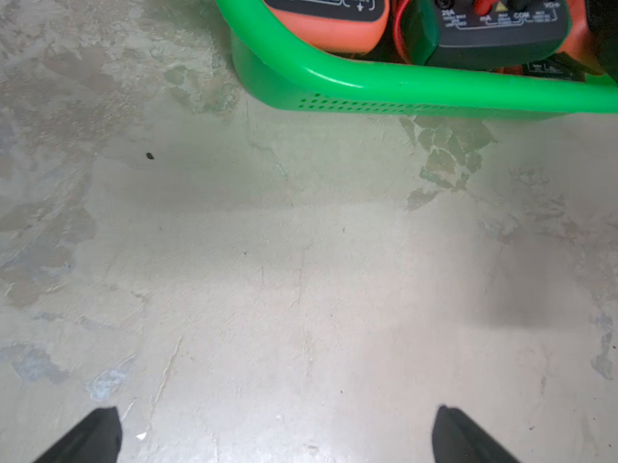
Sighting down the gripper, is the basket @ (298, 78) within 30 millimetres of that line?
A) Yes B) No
B
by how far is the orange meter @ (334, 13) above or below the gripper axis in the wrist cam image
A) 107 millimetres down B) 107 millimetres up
B
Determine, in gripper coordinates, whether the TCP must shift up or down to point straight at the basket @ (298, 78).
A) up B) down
A
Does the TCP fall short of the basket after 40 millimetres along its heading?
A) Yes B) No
A
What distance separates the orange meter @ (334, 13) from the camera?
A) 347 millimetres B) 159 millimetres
B
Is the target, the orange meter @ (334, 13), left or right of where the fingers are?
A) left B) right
B
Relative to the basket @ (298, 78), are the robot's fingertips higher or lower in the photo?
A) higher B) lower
B
